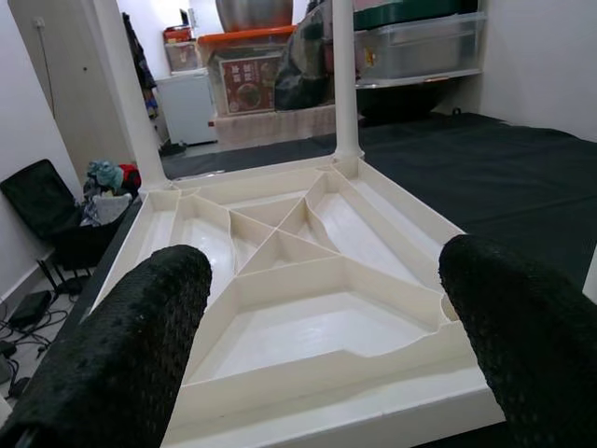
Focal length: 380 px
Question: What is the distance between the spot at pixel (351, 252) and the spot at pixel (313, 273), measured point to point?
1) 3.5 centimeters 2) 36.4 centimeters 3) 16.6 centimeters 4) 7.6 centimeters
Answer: 4)

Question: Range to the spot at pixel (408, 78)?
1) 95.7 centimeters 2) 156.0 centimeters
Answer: 1)

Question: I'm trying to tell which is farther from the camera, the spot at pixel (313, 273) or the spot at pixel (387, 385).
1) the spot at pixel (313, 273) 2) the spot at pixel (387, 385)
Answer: 1)

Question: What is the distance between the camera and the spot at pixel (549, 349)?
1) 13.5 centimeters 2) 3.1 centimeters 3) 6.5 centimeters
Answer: 3)

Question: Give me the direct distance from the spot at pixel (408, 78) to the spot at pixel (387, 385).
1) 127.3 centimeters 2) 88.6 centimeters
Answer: 2)

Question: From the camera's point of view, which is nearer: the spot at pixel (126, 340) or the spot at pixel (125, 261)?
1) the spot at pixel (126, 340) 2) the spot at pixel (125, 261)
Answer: 1)

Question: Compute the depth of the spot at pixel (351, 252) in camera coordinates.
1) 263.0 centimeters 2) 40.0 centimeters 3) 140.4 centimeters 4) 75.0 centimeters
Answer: 2)

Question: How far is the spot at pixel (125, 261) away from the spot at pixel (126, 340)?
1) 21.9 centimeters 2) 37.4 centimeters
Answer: 2)

